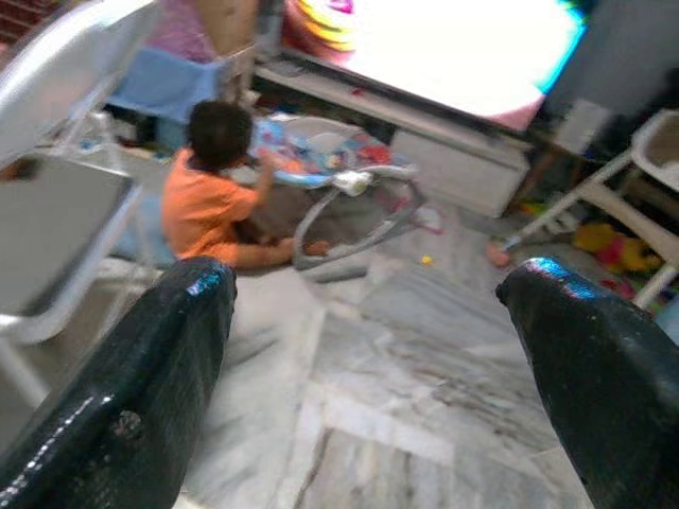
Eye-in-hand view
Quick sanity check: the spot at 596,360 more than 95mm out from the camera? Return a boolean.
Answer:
false
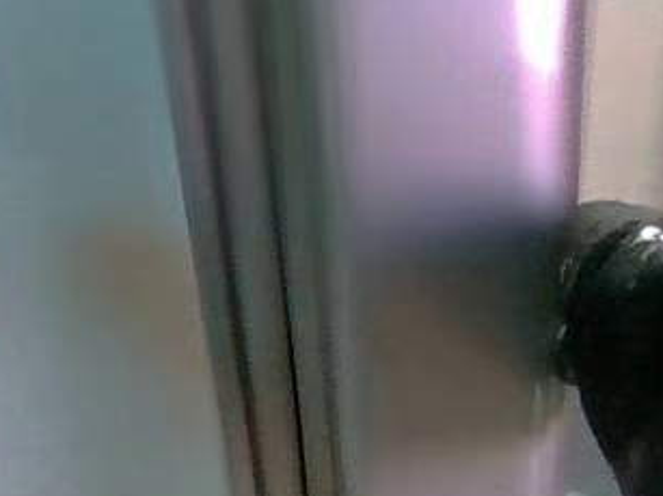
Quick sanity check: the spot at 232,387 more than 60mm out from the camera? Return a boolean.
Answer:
true
